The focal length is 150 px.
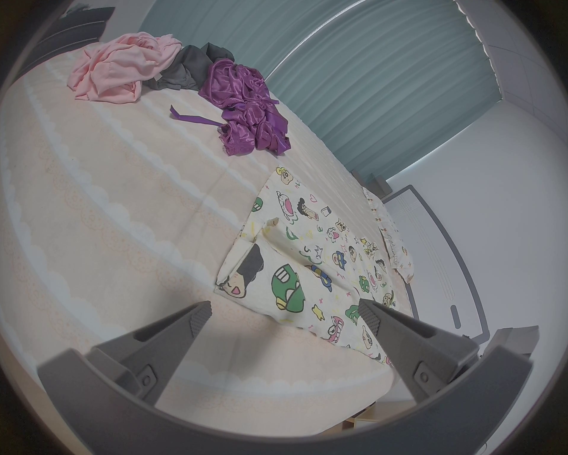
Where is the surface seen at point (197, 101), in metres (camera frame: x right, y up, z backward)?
(-0.184, 0.268, -0.243)

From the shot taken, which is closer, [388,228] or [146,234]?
[146,234]

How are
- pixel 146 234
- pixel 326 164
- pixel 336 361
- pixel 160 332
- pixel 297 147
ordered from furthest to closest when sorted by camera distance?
pixel 326 164 → pixel 297 147 → pixel 336 361 → pixel 146 234 → pixel 160 332

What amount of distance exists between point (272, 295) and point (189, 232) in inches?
3.87

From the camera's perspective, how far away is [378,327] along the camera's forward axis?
0.065m

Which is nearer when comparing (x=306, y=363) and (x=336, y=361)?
(x=306, y=363)

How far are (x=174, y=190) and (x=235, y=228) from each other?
0.081 m

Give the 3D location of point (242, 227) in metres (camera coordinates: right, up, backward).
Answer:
(-0.050, 0.000, -0.184)

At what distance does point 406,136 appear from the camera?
46.57 inches

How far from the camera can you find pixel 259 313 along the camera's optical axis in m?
0.140

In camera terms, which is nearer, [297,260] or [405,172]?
[297,260]

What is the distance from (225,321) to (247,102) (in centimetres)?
41.0

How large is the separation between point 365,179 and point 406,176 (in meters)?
0.483

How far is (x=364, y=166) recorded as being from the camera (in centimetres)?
155.7

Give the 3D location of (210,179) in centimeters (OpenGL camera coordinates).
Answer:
(-9.5, 6.1, -18.3)

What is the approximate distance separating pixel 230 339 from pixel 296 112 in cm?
157.6

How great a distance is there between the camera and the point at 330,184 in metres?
0.562

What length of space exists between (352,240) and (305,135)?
0.666 meters

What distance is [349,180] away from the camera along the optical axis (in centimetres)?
101.4

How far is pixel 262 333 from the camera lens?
13.1 centimetres

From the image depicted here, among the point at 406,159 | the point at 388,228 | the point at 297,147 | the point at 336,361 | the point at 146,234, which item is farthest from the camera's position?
the point at 406,159

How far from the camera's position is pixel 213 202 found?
17.2cm

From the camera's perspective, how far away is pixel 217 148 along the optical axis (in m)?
0.221
